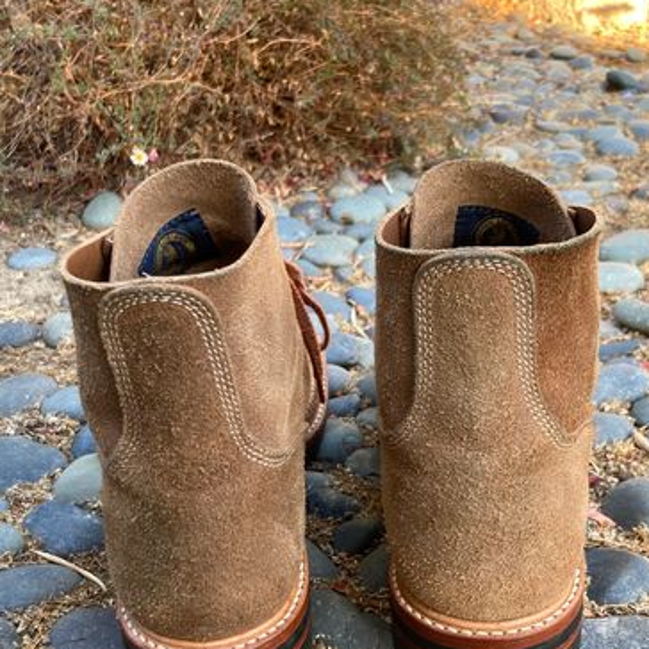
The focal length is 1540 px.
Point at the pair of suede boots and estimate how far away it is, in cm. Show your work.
Pixel: (262, 407)
Endpoints: (91, 423), (589, 439)
Size in pixels = √((589 − 91)² + (439 − 423)²) = 498 px
Actual size ≈ 19.3 cm
Distance = focal length × actual size ÷ size in pixels = 1540 × 19.3 ÷ 498 = 59.7 cm
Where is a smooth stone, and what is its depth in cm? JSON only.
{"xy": [4, 591], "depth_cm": 70.9}
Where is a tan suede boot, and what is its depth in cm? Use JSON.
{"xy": [204, 439], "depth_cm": 57.5}
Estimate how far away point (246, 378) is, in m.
0.585
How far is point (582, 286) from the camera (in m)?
0.586
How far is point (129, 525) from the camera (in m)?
0.599
